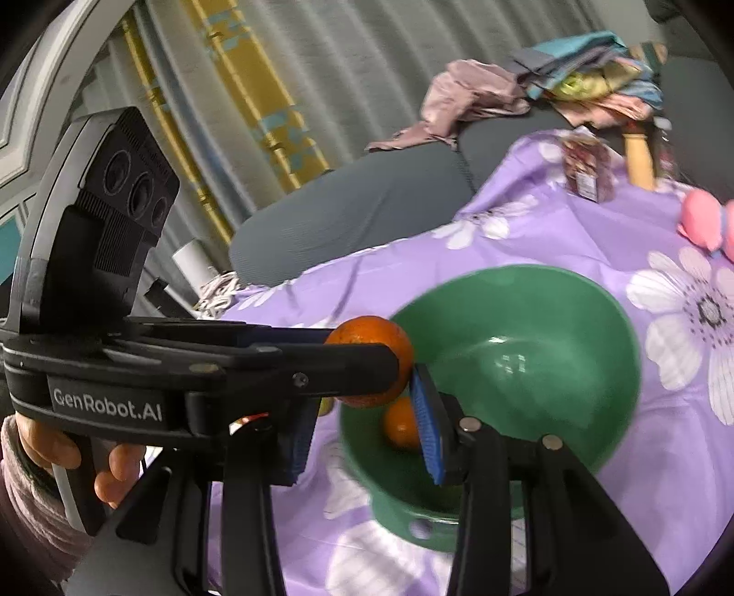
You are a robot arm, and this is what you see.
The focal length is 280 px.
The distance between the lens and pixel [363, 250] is 69.2 centimeters.
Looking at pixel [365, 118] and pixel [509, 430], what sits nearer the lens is pixel [509, 430].
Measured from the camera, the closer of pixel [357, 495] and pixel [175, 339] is pixel [175, 339].
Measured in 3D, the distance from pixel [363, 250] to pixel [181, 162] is 111.6 centimeters.
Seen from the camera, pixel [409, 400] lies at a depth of 20.9 centimeters.
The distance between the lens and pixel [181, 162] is 103.5 centimeters.
